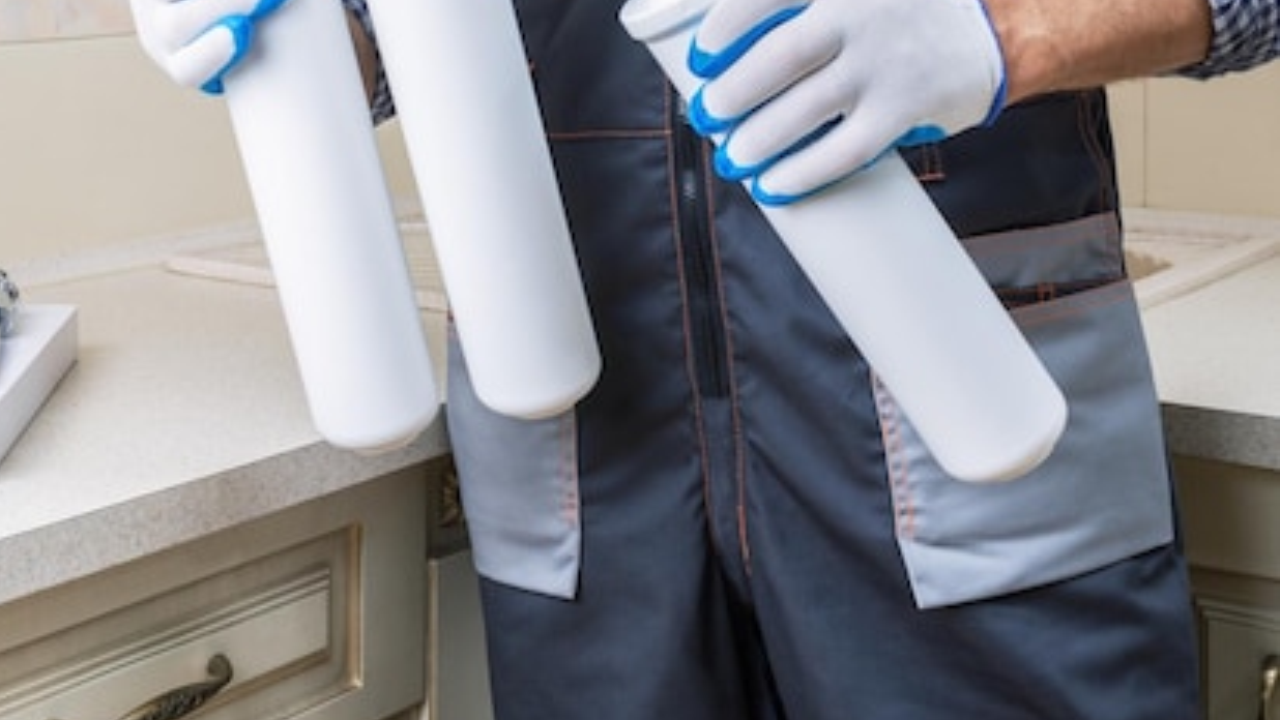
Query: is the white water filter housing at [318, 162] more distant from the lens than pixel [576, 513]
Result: no
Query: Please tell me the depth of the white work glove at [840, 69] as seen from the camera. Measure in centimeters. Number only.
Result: 123.1
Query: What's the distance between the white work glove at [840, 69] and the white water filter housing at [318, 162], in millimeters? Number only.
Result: 227
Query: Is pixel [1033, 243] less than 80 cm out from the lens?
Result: no
